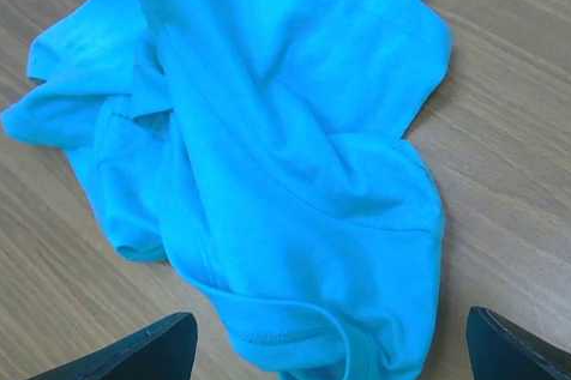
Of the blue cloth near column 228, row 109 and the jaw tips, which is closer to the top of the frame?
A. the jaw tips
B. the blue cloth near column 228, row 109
B. the blue cloth near column 228, row 109

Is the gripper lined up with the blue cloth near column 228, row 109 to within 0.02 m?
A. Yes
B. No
B. No

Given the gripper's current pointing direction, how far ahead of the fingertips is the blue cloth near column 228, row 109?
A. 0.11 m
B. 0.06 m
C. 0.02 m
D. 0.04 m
A. 0.11 m

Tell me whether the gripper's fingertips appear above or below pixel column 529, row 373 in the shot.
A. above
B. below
A. above

